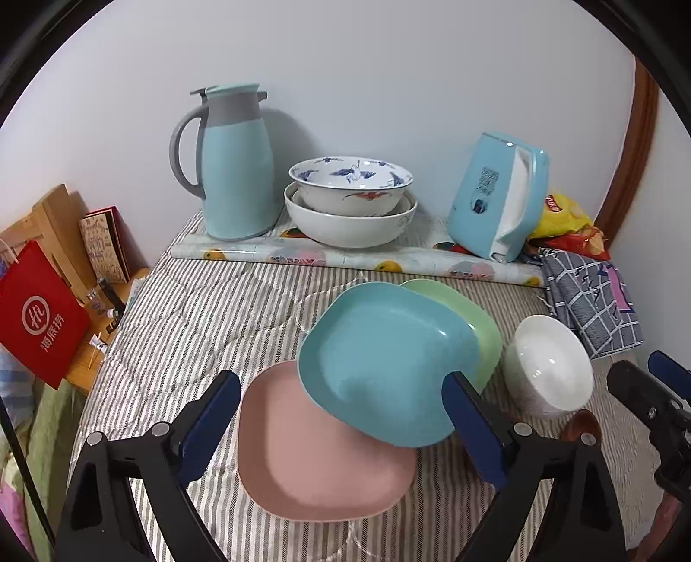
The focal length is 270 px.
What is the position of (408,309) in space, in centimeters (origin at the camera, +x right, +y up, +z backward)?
(6.5, -0.8, -25.2)

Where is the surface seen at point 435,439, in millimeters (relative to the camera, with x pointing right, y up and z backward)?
(68, -99, -164)

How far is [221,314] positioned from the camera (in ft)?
0.98

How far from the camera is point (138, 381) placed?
226 mm

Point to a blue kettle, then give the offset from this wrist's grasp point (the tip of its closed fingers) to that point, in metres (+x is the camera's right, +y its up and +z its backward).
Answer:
(496,194), offset (0.228, 0.191, -0.189)

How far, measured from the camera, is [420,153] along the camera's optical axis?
0.41 metres

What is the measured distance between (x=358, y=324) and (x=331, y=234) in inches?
5.26

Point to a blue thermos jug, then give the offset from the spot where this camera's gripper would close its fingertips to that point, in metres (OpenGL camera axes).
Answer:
[233, 164], offset (-0.148, 0.223, -0.178)

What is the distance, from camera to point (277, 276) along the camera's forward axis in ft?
1.13

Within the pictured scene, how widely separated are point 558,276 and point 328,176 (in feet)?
1.34

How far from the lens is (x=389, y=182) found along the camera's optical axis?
395 mm

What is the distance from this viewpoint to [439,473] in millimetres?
192

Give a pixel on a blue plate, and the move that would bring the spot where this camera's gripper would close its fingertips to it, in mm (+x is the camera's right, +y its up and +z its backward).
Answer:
(384, 359), offset (39, -17, -102)

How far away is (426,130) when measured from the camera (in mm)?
377

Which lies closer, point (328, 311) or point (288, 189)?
point (328, 311)

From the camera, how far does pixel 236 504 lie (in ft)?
0.54

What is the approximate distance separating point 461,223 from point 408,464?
36.3 cm

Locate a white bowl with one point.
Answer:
(549, 363)

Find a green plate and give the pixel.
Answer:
(470, 315)

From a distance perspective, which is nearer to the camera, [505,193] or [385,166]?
[505,193]

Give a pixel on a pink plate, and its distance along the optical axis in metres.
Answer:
(315, 463), 0.196 metres

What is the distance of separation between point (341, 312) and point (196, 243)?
27.4 centimetres

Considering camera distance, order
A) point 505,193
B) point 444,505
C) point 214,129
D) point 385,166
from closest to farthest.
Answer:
point 444,505
point 214,129
point 505,193
point 385,166
